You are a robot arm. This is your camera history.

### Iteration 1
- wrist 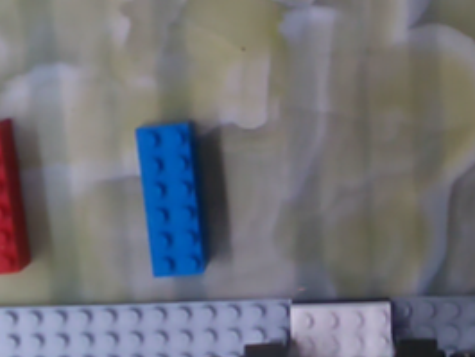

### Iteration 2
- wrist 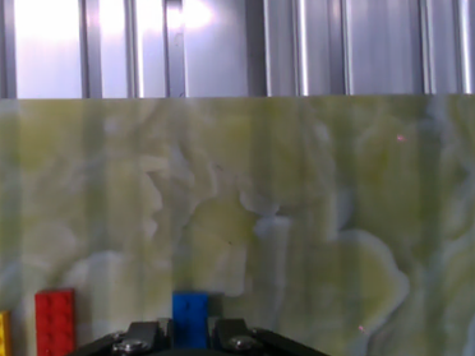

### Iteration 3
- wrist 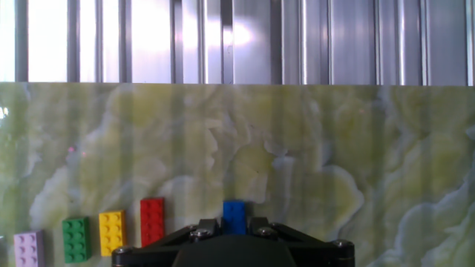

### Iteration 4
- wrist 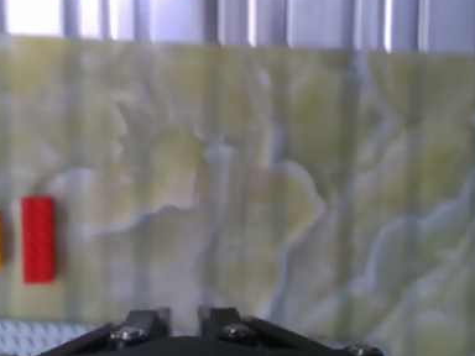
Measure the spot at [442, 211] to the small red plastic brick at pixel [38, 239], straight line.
About 9.3 inches, straight-line.
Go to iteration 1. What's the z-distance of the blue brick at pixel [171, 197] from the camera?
Somewhere near 10.2 inches.
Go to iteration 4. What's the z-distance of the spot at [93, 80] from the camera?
Somewhere near 12.5 inches.
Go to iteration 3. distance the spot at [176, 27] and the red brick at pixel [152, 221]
~6.0 inches
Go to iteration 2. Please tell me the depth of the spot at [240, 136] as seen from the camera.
10.9 inches or so.
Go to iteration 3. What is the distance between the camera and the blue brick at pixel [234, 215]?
About 9.3 inches.
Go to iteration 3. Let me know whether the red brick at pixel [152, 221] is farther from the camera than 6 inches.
yes
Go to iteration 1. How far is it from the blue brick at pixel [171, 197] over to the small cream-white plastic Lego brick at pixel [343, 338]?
Approximately 2.7 inches.
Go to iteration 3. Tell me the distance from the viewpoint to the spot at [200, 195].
Somewhere near 10.4 inches.
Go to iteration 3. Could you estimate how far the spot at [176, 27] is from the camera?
Close to 10.5 inches.
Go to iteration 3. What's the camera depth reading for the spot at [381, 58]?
I'd estimate 10.8 inches.
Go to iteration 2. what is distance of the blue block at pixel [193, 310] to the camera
Roughly 10.3 inches from the viewpoint.
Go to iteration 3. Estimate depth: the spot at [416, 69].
The spot at [416, 69] sits about 10.8 inches away.
